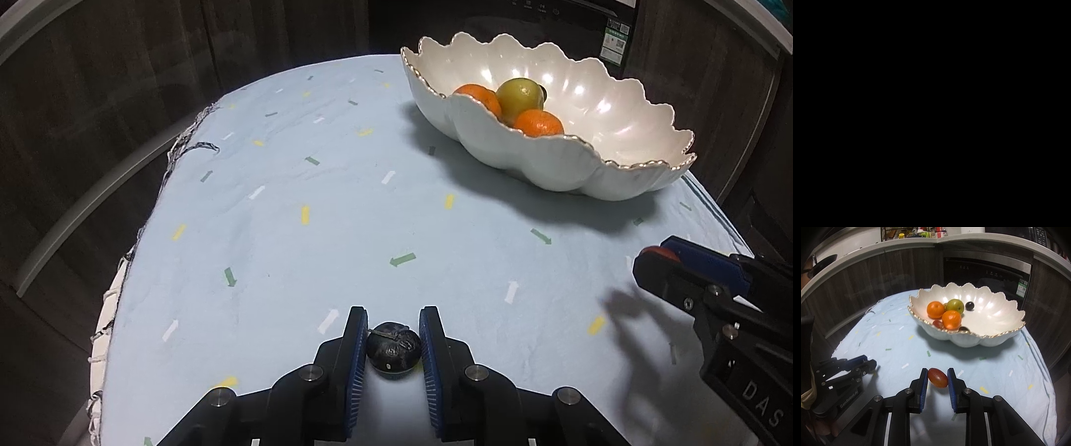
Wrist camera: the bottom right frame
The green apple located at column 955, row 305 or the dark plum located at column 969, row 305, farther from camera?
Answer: the dark plum
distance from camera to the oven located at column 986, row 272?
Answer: ~15.5 in
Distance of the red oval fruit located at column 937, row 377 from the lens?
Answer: ~4.2 in
